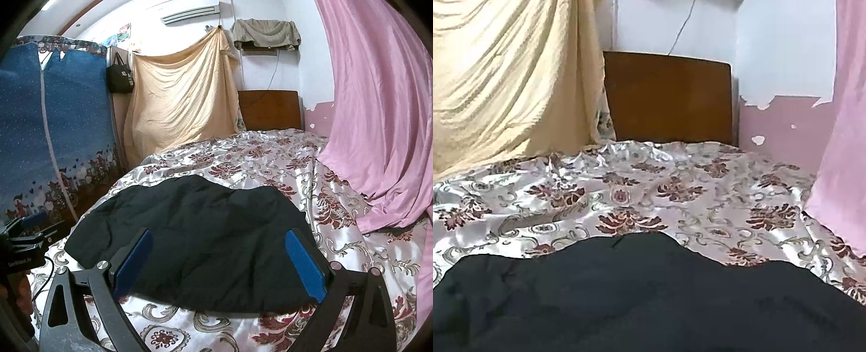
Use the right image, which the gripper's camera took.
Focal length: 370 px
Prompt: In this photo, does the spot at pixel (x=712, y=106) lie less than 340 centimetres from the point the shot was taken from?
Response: Yes.

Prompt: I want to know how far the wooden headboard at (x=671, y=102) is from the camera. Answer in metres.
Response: Approximately 1.976 metres.

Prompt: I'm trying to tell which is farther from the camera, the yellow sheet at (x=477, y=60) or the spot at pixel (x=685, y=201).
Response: The yellow sheet at (x=477, y=60) is farther.

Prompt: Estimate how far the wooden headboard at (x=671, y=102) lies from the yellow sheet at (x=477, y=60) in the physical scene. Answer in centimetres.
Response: They're about 99.0 centimetres apart.

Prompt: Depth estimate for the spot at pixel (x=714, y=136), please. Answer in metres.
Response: 2.069 metres, roughly.

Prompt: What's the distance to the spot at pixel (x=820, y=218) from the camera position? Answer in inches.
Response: 36.1 inches, roughly.

